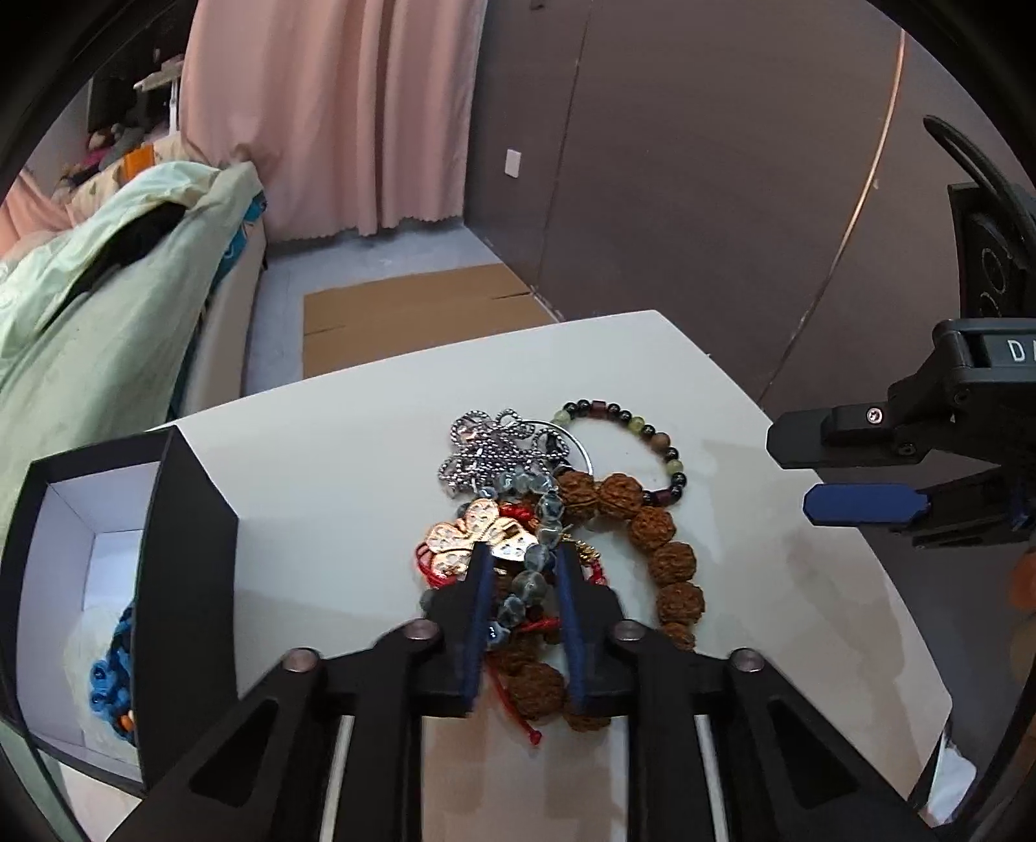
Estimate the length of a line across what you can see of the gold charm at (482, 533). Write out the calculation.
Physical size ~ 3.2 cm
Opposite edges: (427, 546), (521, 525)
Apparent size = sqrt((521 - 427)**2 + (546 - 525)**2) = 96 px
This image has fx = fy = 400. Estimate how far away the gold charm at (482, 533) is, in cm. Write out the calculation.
Distance = focal length * physical size / apparent size = 400 * 3.2 / 96 = 13.3 cm
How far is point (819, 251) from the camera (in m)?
0.372
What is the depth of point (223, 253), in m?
0.567
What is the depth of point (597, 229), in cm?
77.4
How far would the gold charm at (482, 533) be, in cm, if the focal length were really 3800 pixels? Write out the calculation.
Distance = focal length * physical size / apparent size = 3800 * 3.2 / 96 = 126.7 cm
